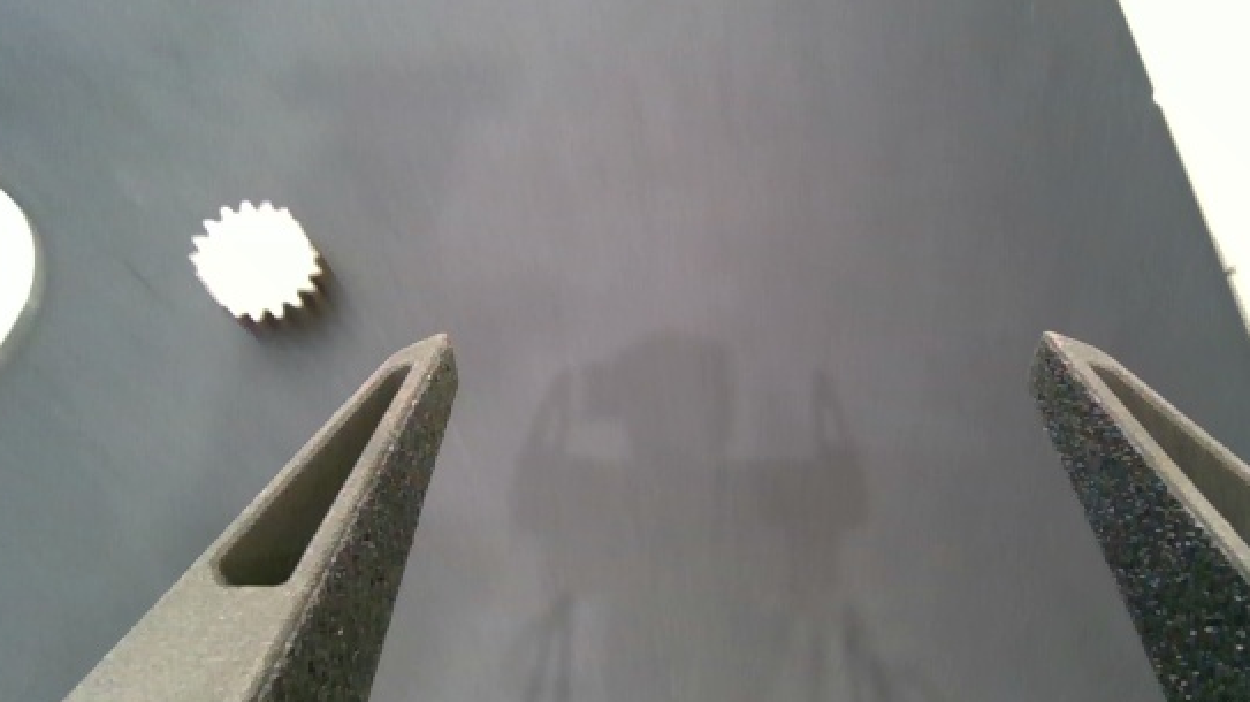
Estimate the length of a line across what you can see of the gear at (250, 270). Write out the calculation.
Actual span ~ 4.2 cm
Opposite edges: (213, 297), (305, 232)
Span in pixels = sqrt((305 - 213)**2 + (297 - 232)**2) = 113 px
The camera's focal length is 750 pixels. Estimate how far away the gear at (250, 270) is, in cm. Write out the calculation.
Depth = focal length * actual span / span in pixels = 750 * 4.2 / 113 = 27.9 cm
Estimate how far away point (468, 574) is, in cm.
27.3
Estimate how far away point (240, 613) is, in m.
0.073
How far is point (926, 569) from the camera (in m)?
0.279
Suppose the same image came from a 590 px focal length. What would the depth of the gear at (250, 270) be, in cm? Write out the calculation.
Depth = focal length * actual span / span in pixels = 590 * 4.2 / 113 = 21.9 cm
